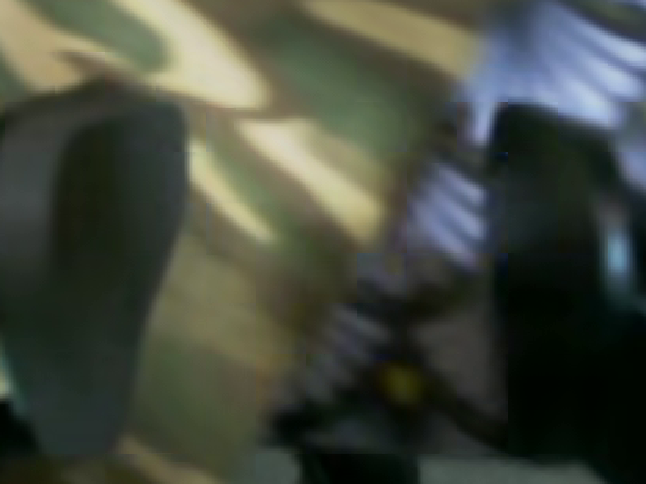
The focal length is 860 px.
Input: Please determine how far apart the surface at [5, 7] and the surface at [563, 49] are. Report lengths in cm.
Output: 9 cm
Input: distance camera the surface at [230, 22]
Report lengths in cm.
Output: 14 cm
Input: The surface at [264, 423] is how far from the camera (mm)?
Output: 147 mm
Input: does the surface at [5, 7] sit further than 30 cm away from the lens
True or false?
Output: False
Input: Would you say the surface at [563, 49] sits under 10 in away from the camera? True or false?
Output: True
